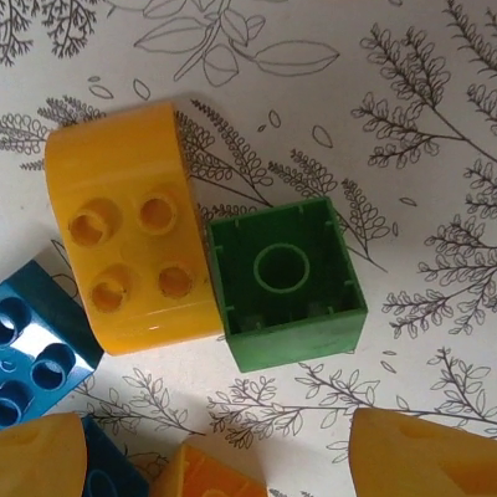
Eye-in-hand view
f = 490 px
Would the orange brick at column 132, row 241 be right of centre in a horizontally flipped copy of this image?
Yes
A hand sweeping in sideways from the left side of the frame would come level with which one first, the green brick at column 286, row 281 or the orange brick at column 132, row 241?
The orange brick
